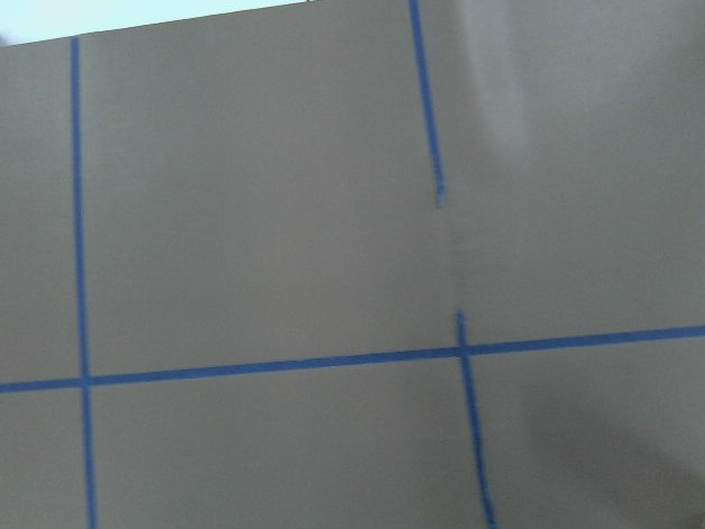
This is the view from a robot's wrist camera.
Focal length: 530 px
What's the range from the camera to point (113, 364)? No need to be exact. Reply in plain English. Roughly 51 centimeters from the viewpoint.
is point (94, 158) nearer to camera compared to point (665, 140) No.
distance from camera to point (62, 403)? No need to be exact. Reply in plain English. Roughly 51 centimeters.
